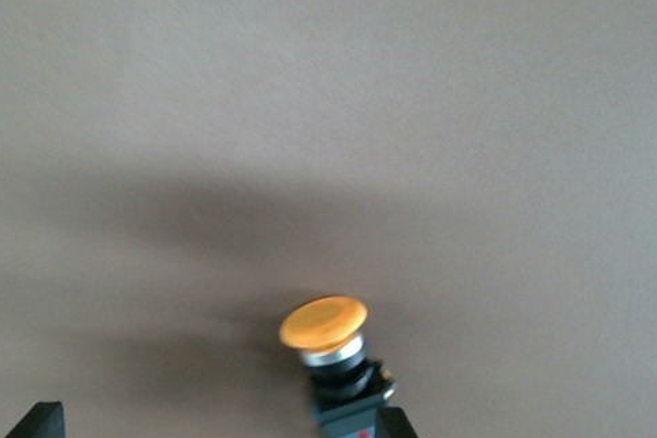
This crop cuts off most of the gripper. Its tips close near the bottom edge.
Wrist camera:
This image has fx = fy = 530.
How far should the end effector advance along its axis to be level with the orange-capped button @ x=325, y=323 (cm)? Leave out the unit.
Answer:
7.1
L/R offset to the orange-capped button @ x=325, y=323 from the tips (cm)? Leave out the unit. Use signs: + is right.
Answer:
4.0
